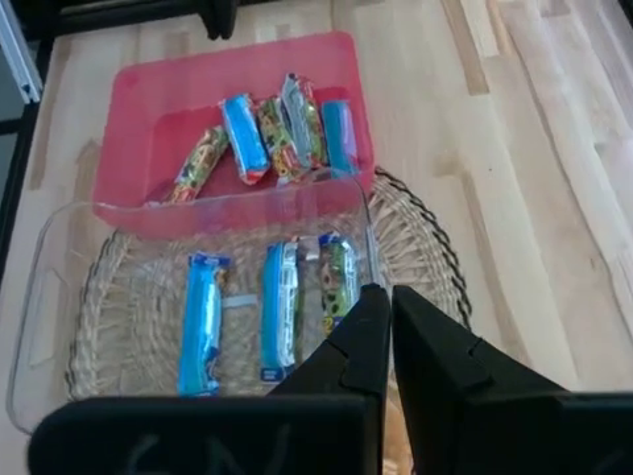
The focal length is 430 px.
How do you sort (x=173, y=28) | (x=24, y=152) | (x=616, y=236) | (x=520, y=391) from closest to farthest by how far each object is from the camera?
(x=520, y=391)
(x=616, y=236)
(x=24, y=152)
(x=173, y=28)

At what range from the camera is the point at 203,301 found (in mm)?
391

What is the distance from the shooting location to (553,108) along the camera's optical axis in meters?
0.44

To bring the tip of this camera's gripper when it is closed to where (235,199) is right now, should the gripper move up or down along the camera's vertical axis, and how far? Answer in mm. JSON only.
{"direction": "up", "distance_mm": 49}

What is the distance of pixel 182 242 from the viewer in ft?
1.46

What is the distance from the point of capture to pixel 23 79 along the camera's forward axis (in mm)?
552

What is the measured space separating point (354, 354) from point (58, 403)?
1.414 ft

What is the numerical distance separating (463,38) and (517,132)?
14.5 centimetres

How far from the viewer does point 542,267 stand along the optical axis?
0.38 metres

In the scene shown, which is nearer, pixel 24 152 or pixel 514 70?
pixel 514 70

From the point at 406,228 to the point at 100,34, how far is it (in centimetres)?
49.0

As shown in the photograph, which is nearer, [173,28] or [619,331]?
[619,331]

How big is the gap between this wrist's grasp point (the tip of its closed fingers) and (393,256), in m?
0.30

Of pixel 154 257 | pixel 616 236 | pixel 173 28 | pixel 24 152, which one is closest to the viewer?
pixel 616 236

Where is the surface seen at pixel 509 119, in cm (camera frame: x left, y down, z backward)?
(-20.9, -12.8, -44.6)

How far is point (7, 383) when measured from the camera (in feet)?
1.39

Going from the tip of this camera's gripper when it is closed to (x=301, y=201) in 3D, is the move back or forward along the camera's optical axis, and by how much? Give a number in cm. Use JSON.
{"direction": "forward", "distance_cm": 28.0}

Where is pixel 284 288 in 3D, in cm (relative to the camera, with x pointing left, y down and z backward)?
(2.8, 4.5, -38.4)

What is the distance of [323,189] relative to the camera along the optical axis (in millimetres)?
374

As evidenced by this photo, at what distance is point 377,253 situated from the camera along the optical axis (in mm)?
405

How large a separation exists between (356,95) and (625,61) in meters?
0.31

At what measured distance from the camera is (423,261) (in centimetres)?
39.7

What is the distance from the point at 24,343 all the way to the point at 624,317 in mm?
555

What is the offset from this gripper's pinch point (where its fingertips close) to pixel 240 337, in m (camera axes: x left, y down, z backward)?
(0.089, 0.073, -0.291)

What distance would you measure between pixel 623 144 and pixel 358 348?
0.47m

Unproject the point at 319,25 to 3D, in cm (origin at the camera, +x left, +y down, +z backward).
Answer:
(-0.5, -26.7, -53.9)

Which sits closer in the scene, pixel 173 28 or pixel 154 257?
pixel 154 257
